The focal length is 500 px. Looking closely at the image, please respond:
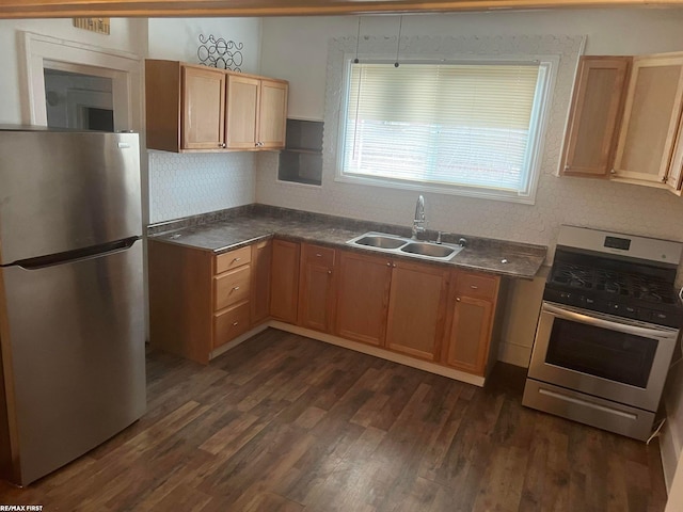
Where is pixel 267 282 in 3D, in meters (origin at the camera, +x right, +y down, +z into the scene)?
(-0.62, 0.22, 4.19)

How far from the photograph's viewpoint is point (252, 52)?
439cm

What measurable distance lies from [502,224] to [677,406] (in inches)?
63.7

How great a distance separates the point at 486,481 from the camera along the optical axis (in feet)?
8.68

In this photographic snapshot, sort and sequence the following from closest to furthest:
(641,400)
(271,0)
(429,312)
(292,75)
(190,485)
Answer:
1. (271,0)
2. (190,485)
3. (641,400)
4. (429,312)
5. (292,75)

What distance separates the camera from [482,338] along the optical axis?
3490 millimetres

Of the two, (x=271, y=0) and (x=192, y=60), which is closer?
(x=271, y=0)

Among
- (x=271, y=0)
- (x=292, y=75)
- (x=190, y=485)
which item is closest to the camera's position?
(x=271, y=0)

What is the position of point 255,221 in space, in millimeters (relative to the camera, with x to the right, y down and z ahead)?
(-763, -308, 4484)

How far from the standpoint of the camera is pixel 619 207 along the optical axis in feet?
11.4

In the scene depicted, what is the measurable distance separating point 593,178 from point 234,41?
9.63ft

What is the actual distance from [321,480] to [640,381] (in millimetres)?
1994

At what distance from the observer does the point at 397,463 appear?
2746 millimetres

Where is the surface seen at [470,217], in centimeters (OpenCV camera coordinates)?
(101, -31, 396)

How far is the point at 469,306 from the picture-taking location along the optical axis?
3486 millimetres

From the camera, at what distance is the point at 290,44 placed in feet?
14.3

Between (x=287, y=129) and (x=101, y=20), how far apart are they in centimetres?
188

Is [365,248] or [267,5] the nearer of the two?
[267,5]

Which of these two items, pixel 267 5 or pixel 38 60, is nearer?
pixel 267 5

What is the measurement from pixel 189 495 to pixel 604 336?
2.51 metres

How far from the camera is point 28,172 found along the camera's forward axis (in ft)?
6.77

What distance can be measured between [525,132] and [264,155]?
90.5 inches

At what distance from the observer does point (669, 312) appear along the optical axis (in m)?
2.89
